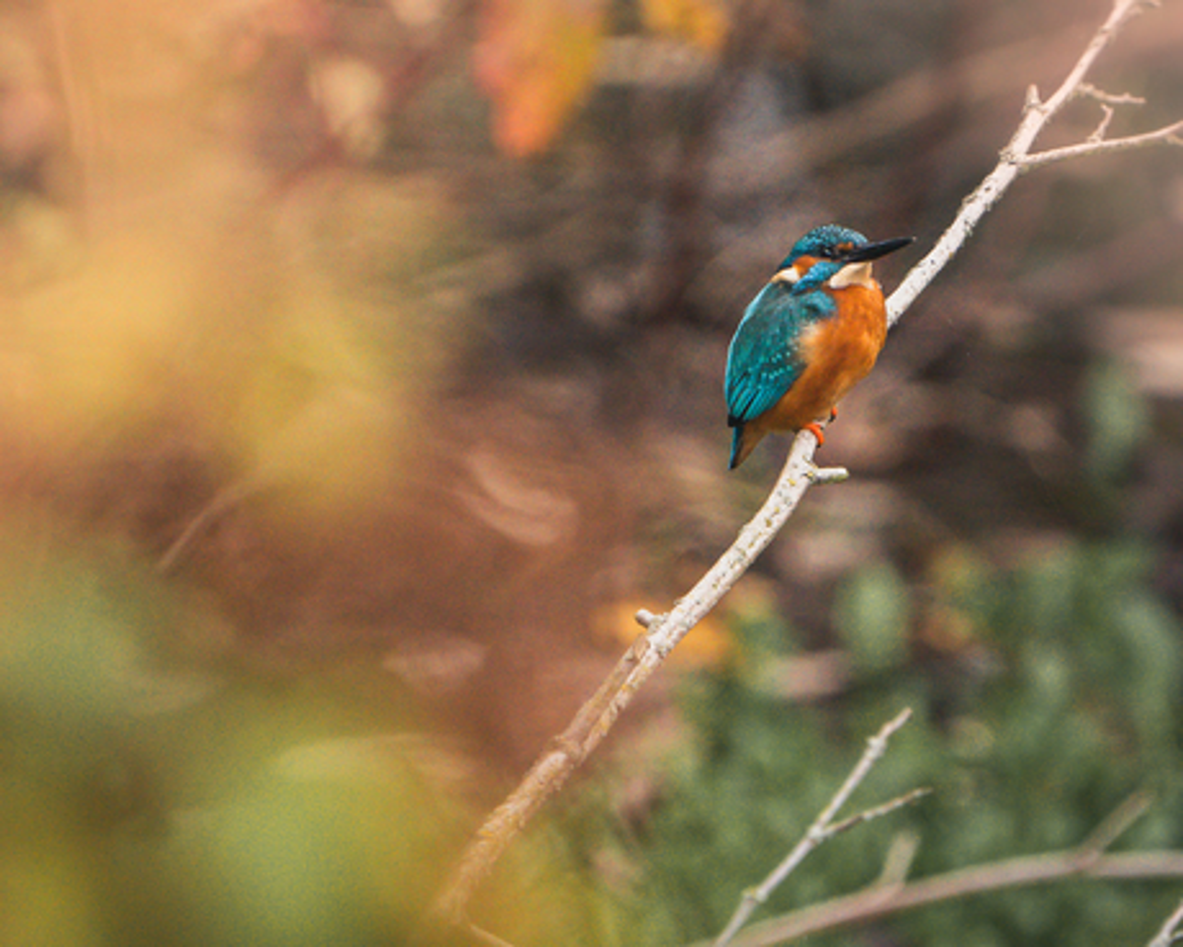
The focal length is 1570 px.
Prompt: What is the distance between the bird located at (806, 338) and the diagonal branch located at (631, 680), measured point to point?
Response: It comes to 0.190 m.

Prompt: Report the point-to-point distance between the point at (42, 793) and the point at (65, 781).
Response: Approximately 0.014 m.

Prompt: Please compute the straight-line distance between the point at (808, 320) and the point at (63, 708).
Response: It's about 0.483 m.

Prompt: Estimate the distance from the camera to the diagonal branch located at (631, 680).
Response: Roughly 0.715 m.

Prompt: Give me the range from the camera to the bird.
Response: Its depth is about 0.768 m.

